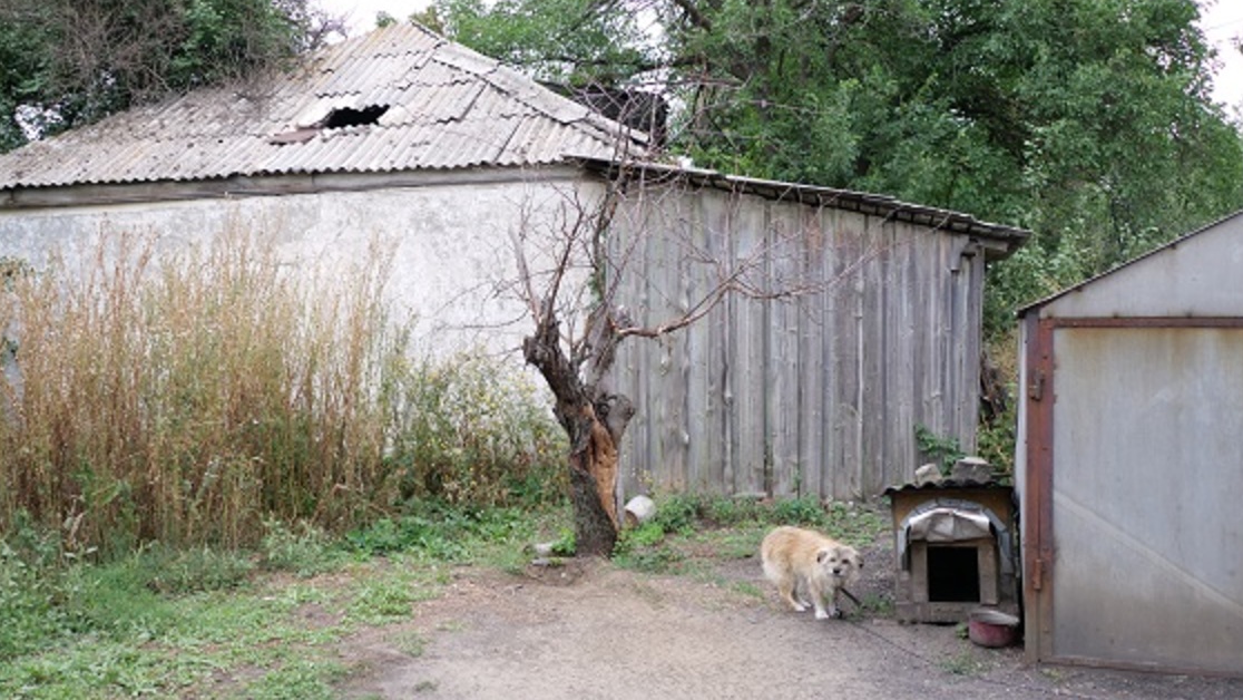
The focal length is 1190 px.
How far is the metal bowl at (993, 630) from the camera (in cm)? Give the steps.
Endpoints: (967, 625), (1019, 625)
True size ≈ 25.1 cm
Size in pixels = 1019 - 967 = 52 px
Depth = focal length × true size / size in pixels = 1190 × 25.1 / 52 = 574.4 cm
